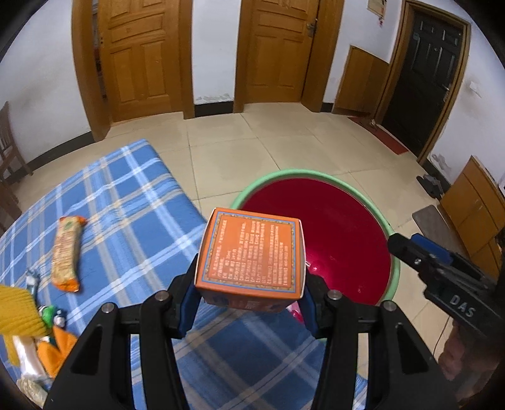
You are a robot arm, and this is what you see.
Operator: Would you mind estimating how wide the orange box is? Round it.
Robot: Looks like 5 centimetres.
Operator: Estimate, in the real 3D scene, the distance from the orange box at pixel column 252, row 255 to the blue plaid tablecloth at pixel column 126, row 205. Round it.
Robot: Estimated: 20 centimetres.
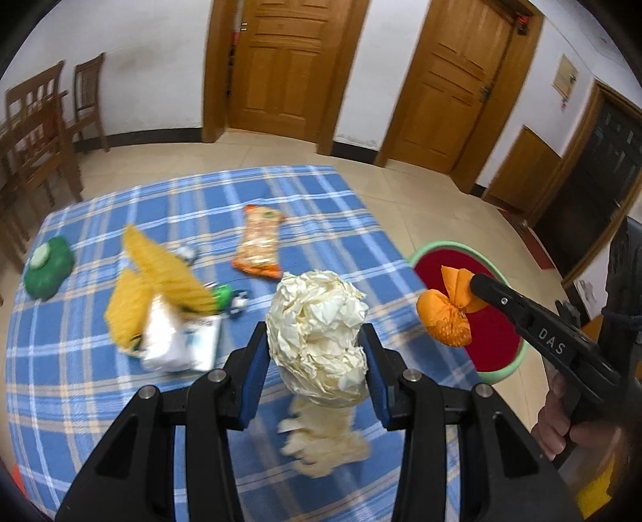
Operator: Would you mind estimating how wide the crumpled cream paper ball is? Round it.
Robot: Looks like 4 centimetres.
Operator: Estimate, in the real 3D scene, the distance from the orange wrapper at pixel column 445, row 313 to the white carton at pixel column 164, row 339. Round it.
Robot: Estimated: 22 centimetres.
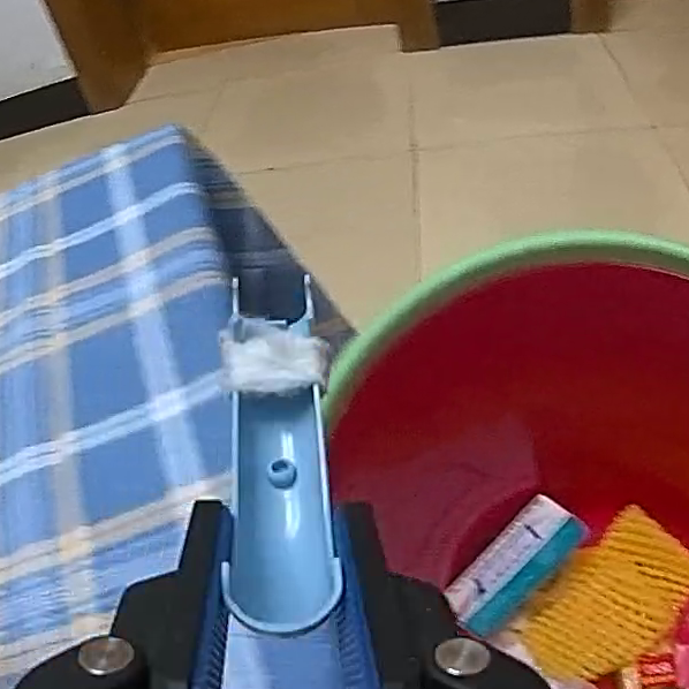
Operator: Would you mind estimating how wide the white wad is? Round it.
Robot: Looks like 2 centimetres.
